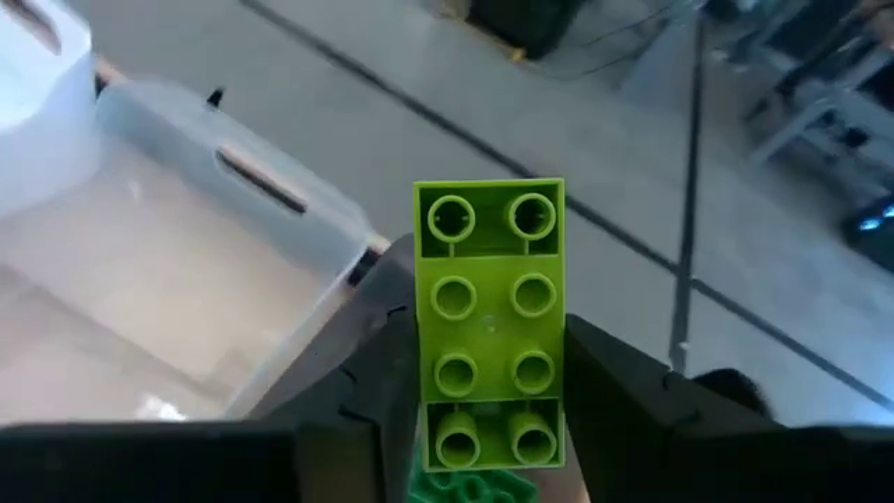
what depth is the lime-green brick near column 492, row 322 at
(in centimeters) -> 9.6 cm.
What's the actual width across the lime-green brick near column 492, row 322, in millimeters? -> Roughly 31 mm.
